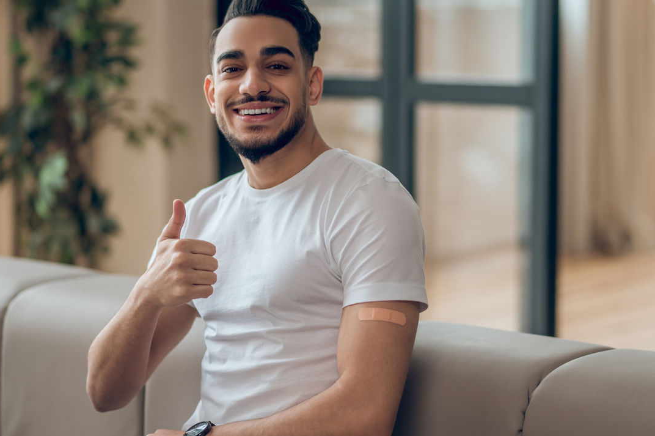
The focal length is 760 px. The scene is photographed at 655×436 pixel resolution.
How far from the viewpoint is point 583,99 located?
509 centimetres

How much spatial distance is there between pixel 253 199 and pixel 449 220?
2528mm

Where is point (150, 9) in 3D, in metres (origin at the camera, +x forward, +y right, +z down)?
(3.26, -0.76, -0.89)

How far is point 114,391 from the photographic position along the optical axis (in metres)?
1.24

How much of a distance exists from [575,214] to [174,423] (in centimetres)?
444

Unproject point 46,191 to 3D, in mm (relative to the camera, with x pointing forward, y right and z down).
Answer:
(3004, -1106, -106)

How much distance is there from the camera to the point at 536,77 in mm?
2764

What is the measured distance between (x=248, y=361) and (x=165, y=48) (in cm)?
237

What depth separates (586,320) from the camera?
12.5ft

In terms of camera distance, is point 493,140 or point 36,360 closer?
point 36,360

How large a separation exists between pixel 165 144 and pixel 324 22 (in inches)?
34.3

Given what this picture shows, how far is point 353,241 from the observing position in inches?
41.4

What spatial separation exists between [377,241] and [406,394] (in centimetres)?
23

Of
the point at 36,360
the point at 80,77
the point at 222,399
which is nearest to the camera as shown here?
the point at 222,399

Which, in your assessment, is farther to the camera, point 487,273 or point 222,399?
point 487,273

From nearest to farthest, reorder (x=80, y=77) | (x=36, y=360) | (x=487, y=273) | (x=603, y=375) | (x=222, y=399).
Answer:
(x=603, y=375), (x=222, y=399), (x=36, y=360), (x=80, y=77), (x=487, y=273)

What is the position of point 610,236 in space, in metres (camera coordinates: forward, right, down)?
(5.31, 1.97, 0.13)

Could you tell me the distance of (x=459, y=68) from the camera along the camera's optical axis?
3.44 meters

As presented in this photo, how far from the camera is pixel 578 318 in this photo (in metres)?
3.83

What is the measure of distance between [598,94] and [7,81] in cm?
370

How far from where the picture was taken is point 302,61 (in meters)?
1.23

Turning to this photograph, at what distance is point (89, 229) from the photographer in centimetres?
319

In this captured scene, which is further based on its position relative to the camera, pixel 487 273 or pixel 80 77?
pixel 487 273
